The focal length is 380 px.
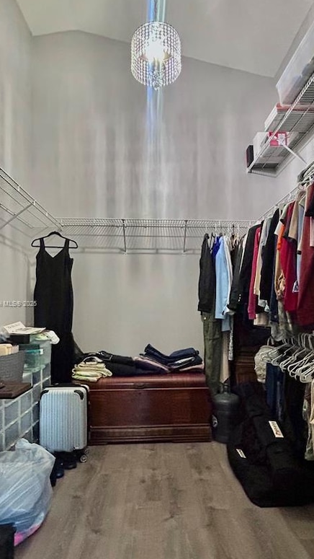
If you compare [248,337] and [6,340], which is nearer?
[6,340]

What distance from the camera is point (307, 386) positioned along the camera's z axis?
2076 millimetres

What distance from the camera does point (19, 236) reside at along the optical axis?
344 centimetres

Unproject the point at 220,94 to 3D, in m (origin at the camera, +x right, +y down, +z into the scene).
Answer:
(0.64, -1.86, 3.99)

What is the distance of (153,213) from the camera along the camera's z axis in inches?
153

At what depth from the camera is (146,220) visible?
12.6 ft

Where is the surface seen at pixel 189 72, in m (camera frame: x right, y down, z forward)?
(0.33, -2.05, 3.98)

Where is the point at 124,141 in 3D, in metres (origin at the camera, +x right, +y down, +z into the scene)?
(-0.31, -1.35, 3.91)

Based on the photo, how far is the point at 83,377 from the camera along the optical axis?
3184mm

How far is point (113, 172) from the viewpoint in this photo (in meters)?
3.89

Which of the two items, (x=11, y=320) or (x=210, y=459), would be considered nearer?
(x=210, y=459)

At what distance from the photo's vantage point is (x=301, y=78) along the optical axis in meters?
2.36

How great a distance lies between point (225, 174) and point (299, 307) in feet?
7.72

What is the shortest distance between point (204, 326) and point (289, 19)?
252 centimetres

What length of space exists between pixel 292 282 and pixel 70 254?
2.38m

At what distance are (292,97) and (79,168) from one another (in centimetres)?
212

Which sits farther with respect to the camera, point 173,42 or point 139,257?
point 139,257

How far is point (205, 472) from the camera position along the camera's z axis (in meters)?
2.40

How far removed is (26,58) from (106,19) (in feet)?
2.66

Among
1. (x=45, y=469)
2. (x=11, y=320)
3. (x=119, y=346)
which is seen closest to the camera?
(x=45, y=469)

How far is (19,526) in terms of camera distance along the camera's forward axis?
1680mm

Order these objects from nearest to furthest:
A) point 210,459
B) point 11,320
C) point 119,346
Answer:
point 210,459 < point 11,320 < point 119,346

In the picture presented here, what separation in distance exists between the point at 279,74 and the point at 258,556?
3.91 meters
